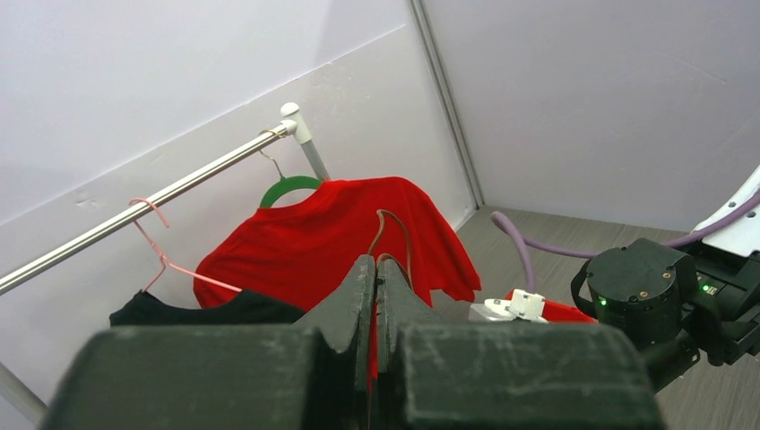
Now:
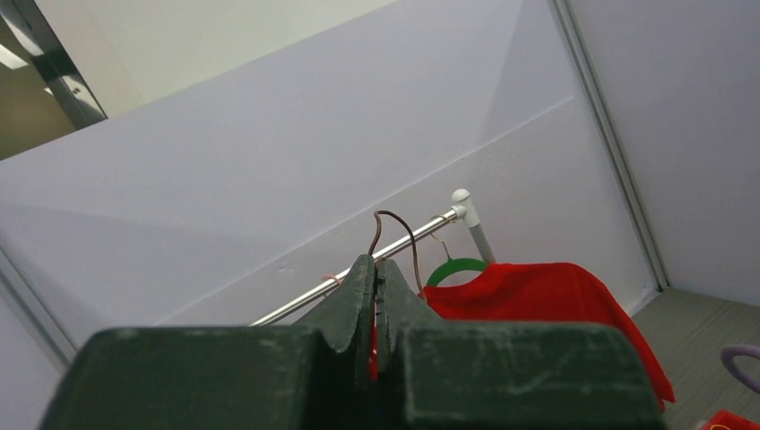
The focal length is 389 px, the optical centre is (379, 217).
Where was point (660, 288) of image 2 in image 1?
[477, 207]
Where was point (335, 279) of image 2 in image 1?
[147, 203]
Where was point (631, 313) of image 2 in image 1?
[455, 229]
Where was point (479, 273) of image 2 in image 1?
[313, 191]
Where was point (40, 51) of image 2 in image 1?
out of view
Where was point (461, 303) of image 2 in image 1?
[297, 223]
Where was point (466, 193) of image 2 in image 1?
[295, 106]
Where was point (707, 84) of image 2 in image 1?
[509, 18]
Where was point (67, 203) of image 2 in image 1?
out of view
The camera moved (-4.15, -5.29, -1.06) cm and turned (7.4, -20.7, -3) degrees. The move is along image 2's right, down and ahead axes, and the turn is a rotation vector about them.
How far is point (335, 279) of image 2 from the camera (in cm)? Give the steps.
In image 1: (147, 203)
Lens distortion: small
Without the rotation = (147, 203) rotated by (-7.4, 20.7, 3) degrees = (309, 245)
Parallax in y = 245 − 279 = -34 px
Pixels from centre = 245 − 217 = 28 px
Depth = (focal length × move down − pixels from centre × move ahead) ÷ parallax = (389 × (-5.29) − 28 × (-1.06)) ÷ (-34) = (-2057.81 − (-29.68)) ÷ (-34) = -2028.13 ÷ (-34) = 59.7 cm
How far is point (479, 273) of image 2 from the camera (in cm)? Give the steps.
In image 1: (313, 191)
Lens distortion: small
Without the rotation = (313, 191) rotated by (-7.4, 20.7, 3) degrees = (455, 242)
Parallax in y = 242 − 273 = -31 px
Pixels from centre = 242 − 217 = 25 px
Depth = (focal length × move down − pixels from centre × move ahead) ÷ parallax = (389 × (-5.29) − 25 × (-1.06)) ÷ (-31) = (-2057.81 − (-26.5)) ÷ (-31) = -2031.31 ÷ (-31) = 65.5 cm
